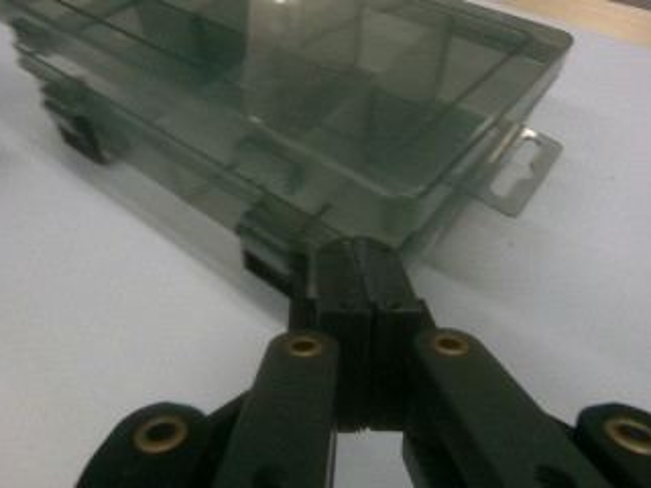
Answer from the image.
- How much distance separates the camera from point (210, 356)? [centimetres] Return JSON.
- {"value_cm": 14.9}
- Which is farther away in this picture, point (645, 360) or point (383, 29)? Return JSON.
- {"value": "point (383, 29)"}
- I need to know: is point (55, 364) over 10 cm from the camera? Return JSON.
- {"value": true}
